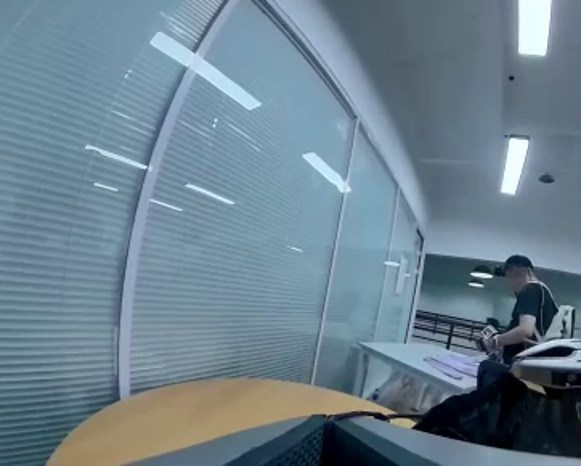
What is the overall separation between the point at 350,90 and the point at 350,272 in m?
1.307

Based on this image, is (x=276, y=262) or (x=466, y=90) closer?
(x=276, y=262)

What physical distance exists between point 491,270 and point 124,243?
5.554 metres

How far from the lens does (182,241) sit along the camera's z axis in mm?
787

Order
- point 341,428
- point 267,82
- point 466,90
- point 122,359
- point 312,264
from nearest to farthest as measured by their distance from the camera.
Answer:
1. point 341,428
2. point 122,359
3. point 267,82
4. point 312,264
5. point 466,90

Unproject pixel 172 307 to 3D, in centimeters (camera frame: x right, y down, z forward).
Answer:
(-39.6, 23.0, 74.5)

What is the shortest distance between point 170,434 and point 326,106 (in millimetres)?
1668

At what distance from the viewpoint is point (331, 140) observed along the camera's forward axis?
1492 mm

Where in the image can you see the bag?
(509, 412)

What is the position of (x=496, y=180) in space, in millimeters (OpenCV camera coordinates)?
(3256, -1041, 3217)

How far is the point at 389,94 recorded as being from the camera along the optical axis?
7.420 ft

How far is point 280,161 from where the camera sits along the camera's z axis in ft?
3.764

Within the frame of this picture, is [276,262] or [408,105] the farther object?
[408,105]

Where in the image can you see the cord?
(353, 415)

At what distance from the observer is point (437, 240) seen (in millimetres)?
4013

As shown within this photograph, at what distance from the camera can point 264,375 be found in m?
1.046

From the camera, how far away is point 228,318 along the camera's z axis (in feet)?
2.997

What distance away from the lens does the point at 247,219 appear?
100.5 centimetres

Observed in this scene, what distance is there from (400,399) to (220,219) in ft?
9.234
